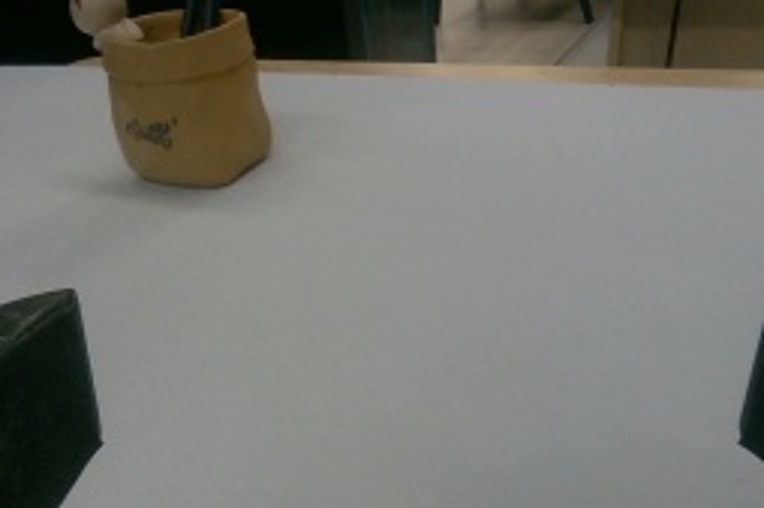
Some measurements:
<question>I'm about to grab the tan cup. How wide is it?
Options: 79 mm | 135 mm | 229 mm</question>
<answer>79 mm</answer>
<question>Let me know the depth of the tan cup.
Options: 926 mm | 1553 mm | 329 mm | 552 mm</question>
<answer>329 mm</answer>
